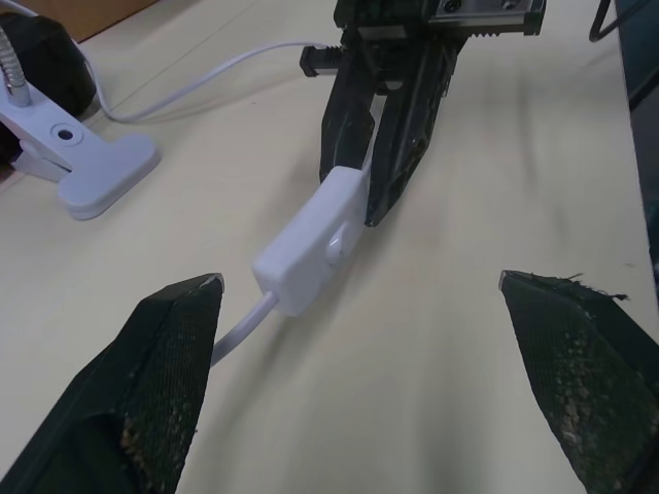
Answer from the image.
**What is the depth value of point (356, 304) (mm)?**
199

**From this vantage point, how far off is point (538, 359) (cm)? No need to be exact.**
9

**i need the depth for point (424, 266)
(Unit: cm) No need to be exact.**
21

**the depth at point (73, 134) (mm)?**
281

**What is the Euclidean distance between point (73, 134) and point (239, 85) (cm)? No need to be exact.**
14

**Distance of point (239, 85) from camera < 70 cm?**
Yes

